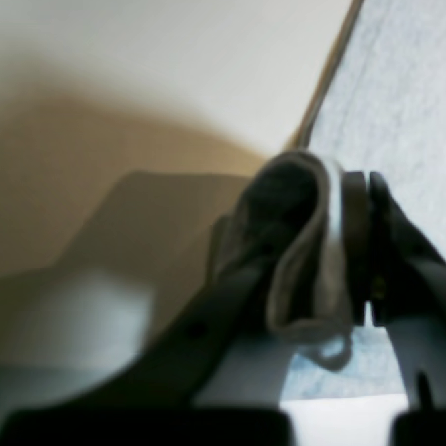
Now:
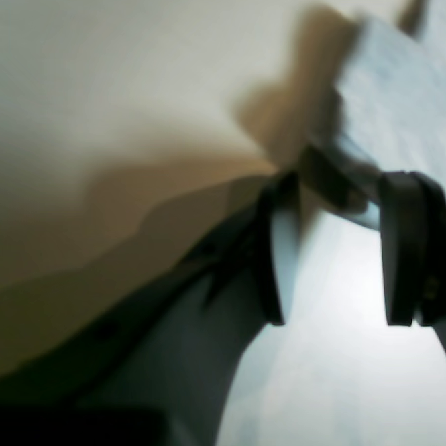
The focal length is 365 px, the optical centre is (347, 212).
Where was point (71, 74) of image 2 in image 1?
out of view
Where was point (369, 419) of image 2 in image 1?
out of view
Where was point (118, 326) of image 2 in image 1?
on the gripper
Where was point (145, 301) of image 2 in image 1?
on the gripper
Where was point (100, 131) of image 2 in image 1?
out of view
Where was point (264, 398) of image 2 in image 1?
out of view
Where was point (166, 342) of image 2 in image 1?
on the gripper
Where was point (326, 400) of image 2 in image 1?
out of view
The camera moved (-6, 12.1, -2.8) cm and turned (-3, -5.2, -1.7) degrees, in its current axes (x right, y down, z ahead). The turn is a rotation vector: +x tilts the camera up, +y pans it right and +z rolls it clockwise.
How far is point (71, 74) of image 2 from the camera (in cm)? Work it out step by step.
Same point in image 1: out of view, so can't triangulate
Depth: about 9.0 cm
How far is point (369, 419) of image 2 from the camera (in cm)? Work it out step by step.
Same point in image 1: out of view, so can't triangulate
Depth: about 13.3 cm
